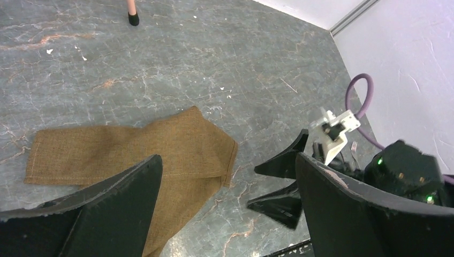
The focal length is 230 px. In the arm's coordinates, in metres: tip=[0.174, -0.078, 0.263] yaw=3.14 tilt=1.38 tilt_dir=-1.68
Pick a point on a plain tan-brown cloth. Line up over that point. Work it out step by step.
Plain tan-brown cloth: pixel (79, 155)
Where the gripper would land: (146, 208)
Gap right in the picture ≈ -0.102 m
Gap up in the picture ≈ 0.059 m
Picture right, in the arm's axes = (cos(yaw), sin(yaw)) = (cos(3.14), sin(3.14)) = (-1.000, 0.002)
Picture up, in the arm's axes = (-sin(yaw), cos(yaw)) = (-0.002, -1.000)
Move = gap right × picture right + gap up × picture up = -0.102 × (-1.000, 0.002) + 0.059 × (-0.002, -1.000) = (0.102, -0.059) m
Goal = tip + move = (0.174, -0.078) + (0.102, -0.059) = (0.276, -0.137) m
Length of the move = √(0.102² + (-0.059)²) = 0.118 m
Already lined up (within 0.02 m)? 0.118 ≥ 0.02, so no
